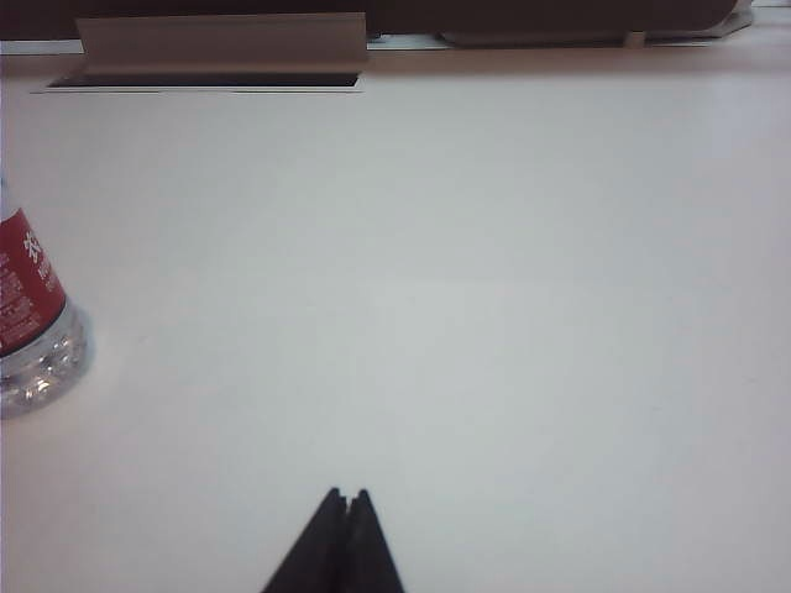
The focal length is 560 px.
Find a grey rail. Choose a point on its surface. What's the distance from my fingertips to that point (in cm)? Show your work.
Where the fingertips would meet: pixel (350, 513), depth ≈ 9.6 cm
Grey rail: pixel (223, 45), depth ≈ 69.6 cm
Ahead = object depth - fingertip depth = 69.6 - 9.6 = 60.0 cm
Right of the fingertips ≈ -21.2 cm
Down from the fingertips ≈ -34.5 cm
Straight-line distance = √(ahead² + right² + down²) = √(60.0² + (-21.2)² + (-34.5)²) = 72.4 cm
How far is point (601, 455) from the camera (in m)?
0.235
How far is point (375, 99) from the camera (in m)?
0.585
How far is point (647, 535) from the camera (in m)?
0.207
